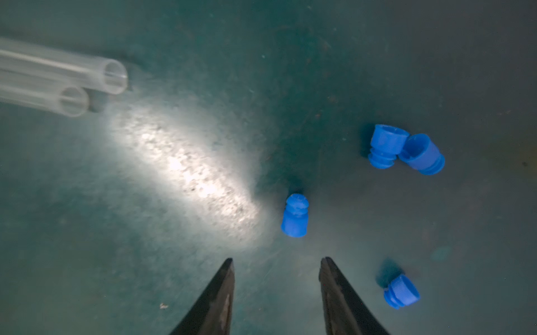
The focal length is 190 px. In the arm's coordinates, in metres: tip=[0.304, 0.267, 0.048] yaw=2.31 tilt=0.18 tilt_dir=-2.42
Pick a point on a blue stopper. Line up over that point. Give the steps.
Blue stopper: at (295, 214)
Where the gripper would land: (276, 228)
Error right in the image ≈ 0.011 m
Error up in the image ≈ 0.017 m
Image right, in the arm's axes = (cos(yaw), sin(yaw)) = (cos(2.31), sin(2.31)) = (-0.674, 0.739)
Image up, in the arm's axes = (-sin(yaw), cos(yaw)) = (-0.739, -0.674)
Move = error right · image right + error up · image up = 0.011 · (-0.674, 0.739) + 0.017 · (-0.739, -0.674) = (-0.020, -0.003) m
Target = tip + move = (0.304, 0.267) + (-0.020, -0.003) = (0.284, 0.264) m
Distance to move = √((-0.020)² + (-0.003)²) = 0.02022 m
Lined up to begin with (within 0.02 m)? 0.02022 ≥ 0.02, so no
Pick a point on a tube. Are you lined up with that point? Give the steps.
Tube: at (99, 73)
Where the gripper would land: (276, 228)
Error right in the image ≈ -0.094 m
Error up in the image ≈ 0.090 m
Image right, in the arm's axes = (cos(yaw), sin(yaw)) = (cos(2.31), sin(2.31)) = (-0.674, 0.739)
Image up, in the arm's axes = (-sin(yaw), cos(yaw)) = (-0.739, -0.674)
Move = error right · image right + error up · image up = -0.094 · (-0.674, 0.739) + 0.090 · (-0.739, -0.674) = (-0.003, -0.130) m
Target = tip + move = (0.304, 0.267) + (-0.003, -0.130) = (0.301, 0.137) m
Distance to move = √((-0.003)² + (-0.130)²) = 0.130 m
Lined up (within 0.02 m)? 0.130 ≥ 0.02, so no
